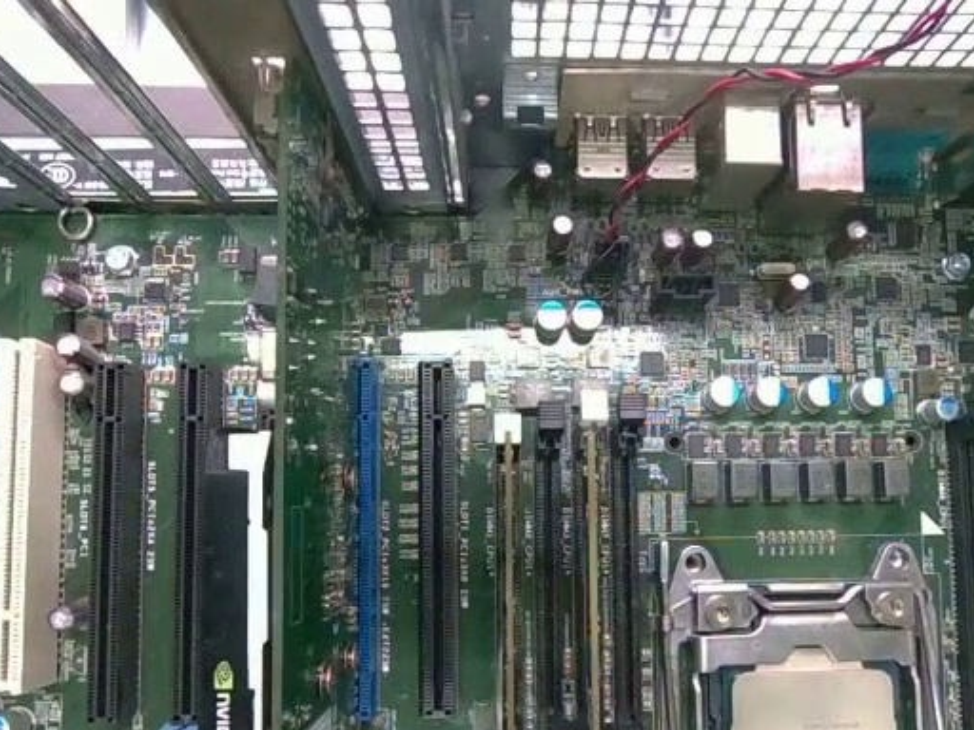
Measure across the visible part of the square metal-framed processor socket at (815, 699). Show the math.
True size ≈ 7.1 cm
Edges: (674, 701), (943, 699)
Apparent size = √((943 - 674)² + (701 - 699)²) = 269 px
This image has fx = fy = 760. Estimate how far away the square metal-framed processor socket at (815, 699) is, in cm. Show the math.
Distance = focal length · true size / apparent size = 760 · 7.1 / 269 = 20.1 cm
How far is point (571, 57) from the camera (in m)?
0.17
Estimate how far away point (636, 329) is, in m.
0.20
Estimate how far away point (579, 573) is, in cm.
19.2
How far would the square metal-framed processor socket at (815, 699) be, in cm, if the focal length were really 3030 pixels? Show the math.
Distance = focal length · true size / apparent size = 3030 · 7.1 / 269 = 80.0 cm
